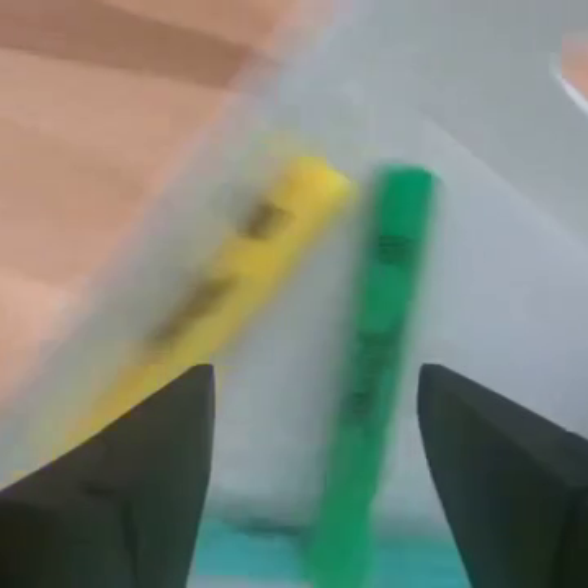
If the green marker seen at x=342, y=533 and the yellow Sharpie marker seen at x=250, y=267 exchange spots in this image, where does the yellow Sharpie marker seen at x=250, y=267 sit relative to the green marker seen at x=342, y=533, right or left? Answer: right
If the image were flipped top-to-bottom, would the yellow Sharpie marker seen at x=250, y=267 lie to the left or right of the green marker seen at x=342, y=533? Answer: left
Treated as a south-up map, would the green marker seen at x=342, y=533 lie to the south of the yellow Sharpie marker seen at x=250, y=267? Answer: no
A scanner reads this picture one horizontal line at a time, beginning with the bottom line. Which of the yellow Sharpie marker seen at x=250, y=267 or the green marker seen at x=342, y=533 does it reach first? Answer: the green marker
